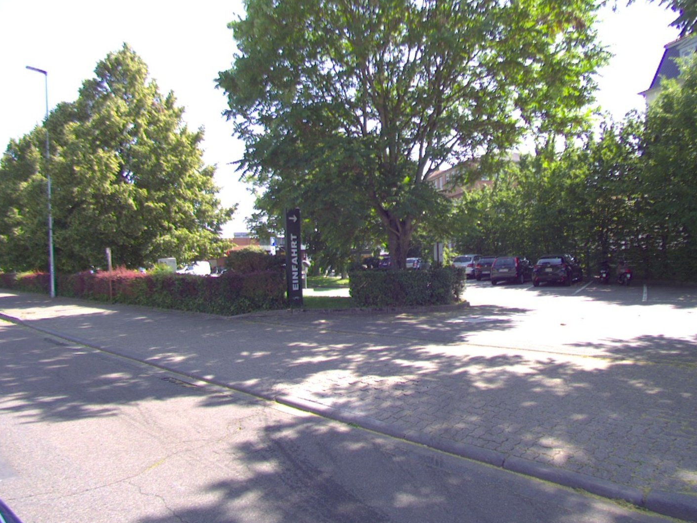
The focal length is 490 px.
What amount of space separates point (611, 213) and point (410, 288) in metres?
14.2

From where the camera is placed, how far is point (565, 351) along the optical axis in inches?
279

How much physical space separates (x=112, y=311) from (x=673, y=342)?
52.6 feet

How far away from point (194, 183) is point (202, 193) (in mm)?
2708

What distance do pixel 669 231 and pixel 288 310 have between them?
1574 cm

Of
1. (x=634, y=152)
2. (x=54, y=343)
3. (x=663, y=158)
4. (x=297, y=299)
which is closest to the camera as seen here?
(x=54, y=343)

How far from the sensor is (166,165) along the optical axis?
76.1ft

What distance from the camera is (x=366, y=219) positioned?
608 inches

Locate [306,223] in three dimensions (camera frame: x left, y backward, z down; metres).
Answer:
(1.51, -18.05, -1.33)

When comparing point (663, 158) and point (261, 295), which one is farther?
point (663, 158)

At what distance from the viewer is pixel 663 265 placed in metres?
20.5

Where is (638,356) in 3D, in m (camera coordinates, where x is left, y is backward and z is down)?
(-3.93, -6.39, 1.26)

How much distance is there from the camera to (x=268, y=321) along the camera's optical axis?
480 inches

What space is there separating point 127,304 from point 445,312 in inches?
447

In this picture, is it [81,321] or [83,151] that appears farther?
[83,151]

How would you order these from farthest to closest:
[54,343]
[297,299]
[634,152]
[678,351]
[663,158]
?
[634,152] → [663,158] → [297,299] → [54,343] → [678,351]

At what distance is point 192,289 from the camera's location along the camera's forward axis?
1467cm

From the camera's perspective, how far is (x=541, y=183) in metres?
28.3

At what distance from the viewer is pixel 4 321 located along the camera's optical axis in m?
16.5

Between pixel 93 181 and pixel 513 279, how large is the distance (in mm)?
19556

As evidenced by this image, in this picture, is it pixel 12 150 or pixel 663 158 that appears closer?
pixel 663 158

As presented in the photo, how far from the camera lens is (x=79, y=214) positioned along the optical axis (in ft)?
72.9

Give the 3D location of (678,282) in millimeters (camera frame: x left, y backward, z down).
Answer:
(-13799, -19582, 826)
